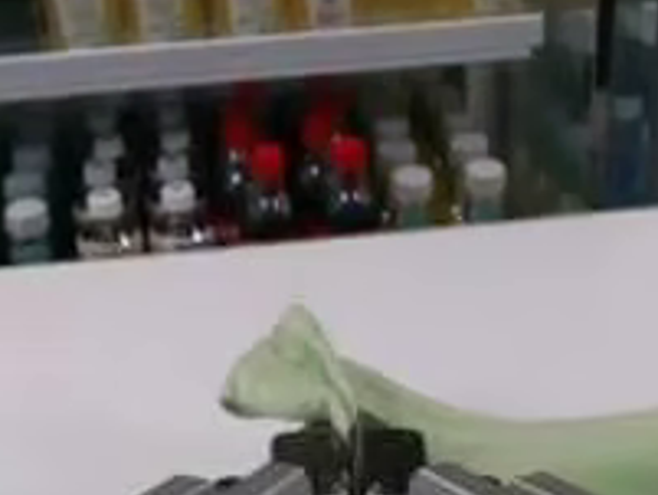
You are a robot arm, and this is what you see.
Prompt: Please determine whether point (528,352) is closer to the camera than point (443,126). Yes or no?
Response: yes

Prompt: Out of point (204,152) and point (116,316), which one is the farther away?
Response: point (204,152)

Prompt: Guess how far point (335,106) is from the lens.
Response: 1098 mm

Prompt: Judging from the image, how far is point (443,126) from point (204,152)?
Response: 249 mm

Prompt: What is the true 3D distance from point (116,316) to point (528,352)?
Response: 145 mm

